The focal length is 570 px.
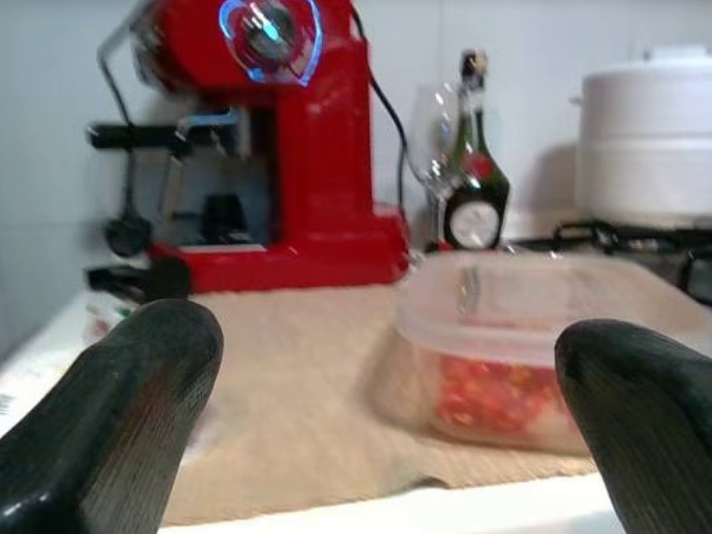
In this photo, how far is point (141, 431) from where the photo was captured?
0.227 feet

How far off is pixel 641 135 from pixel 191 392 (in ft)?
2.113

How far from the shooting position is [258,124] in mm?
597

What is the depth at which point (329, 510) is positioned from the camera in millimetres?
213

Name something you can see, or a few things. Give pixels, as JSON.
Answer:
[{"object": "meat tub", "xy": [546, 347]}]

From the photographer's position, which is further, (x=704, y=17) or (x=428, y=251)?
(x=704, y=17)

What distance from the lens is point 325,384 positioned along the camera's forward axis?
32.2cm

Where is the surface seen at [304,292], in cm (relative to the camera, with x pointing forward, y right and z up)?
(54.3, -5.0, -2.5)

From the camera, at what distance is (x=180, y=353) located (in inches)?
3.26

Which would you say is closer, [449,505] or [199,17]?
[449,505]

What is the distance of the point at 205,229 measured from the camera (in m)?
0.656

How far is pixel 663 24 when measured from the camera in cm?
85.2

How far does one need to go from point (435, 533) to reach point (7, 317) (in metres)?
0.686

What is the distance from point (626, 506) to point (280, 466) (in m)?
0.178

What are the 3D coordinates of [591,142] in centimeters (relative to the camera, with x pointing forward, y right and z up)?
(67.3, 27.3, 14.4)

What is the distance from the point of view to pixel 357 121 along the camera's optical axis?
56.0 centimetres

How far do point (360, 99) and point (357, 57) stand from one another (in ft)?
0.125

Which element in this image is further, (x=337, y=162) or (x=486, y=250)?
(x=486, y=250)
